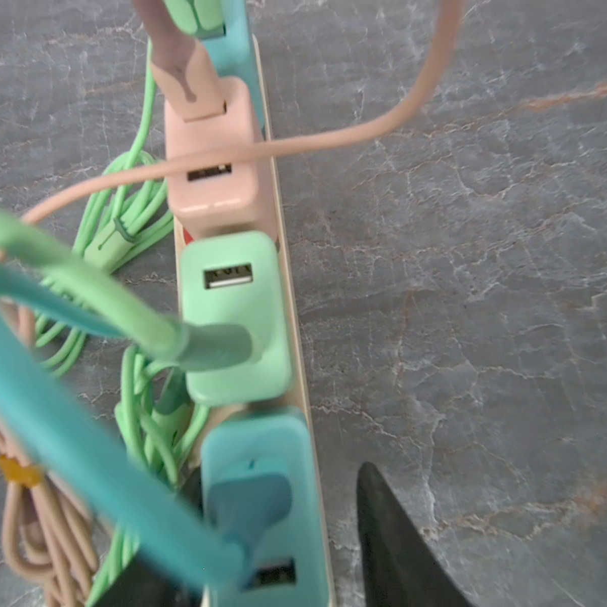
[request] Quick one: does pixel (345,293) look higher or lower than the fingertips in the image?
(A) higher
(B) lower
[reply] A
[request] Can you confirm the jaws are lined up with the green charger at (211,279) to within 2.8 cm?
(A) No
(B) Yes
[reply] A
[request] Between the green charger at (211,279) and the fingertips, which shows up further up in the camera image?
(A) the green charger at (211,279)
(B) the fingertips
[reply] A
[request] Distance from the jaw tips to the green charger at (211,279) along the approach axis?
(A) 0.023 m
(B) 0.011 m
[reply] B
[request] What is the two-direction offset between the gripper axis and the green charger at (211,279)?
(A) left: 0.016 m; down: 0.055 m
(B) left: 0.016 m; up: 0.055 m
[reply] B
